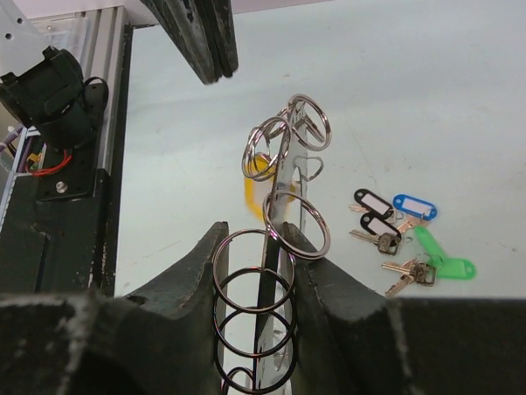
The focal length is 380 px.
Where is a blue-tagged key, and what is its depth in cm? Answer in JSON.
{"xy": [407, 203], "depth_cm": 43.1}
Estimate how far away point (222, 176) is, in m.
0.473
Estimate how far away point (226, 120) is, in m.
0.522
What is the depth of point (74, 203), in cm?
46.1
